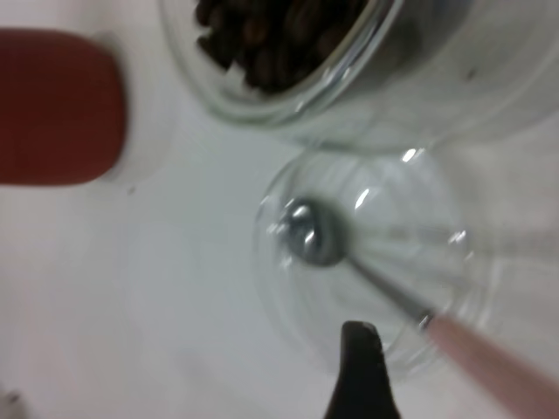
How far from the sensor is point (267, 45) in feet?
0.411

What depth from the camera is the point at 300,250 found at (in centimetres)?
21.9

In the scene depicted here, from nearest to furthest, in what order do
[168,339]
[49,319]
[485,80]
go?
[485,80] < [168,339] < [49,319]

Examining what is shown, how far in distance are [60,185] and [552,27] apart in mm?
280

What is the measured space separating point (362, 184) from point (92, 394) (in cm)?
31.0

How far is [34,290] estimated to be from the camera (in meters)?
0.496

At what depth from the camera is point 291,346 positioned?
0.784 ft

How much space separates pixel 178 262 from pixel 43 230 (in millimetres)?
217

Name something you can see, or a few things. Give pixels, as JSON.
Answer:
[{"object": "pink handle", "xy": [490, 367]}]

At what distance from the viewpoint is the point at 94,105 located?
1.025 feet

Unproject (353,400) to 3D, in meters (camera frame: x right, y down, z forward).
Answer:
(0.013, 0.031, 0.090)

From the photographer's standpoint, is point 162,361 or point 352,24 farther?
point 162,361

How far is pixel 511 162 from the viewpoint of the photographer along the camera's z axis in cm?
16.0

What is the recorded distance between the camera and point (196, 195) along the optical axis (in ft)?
0.939

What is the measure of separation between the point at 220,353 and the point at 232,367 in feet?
0.038

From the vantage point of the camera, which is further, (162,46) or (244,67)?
(162,46)

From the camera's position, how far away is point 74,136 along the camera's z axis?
12.23 inches

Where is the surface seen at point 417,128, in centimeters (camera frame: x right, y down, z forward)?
(4.9, -2.9, 18.2)
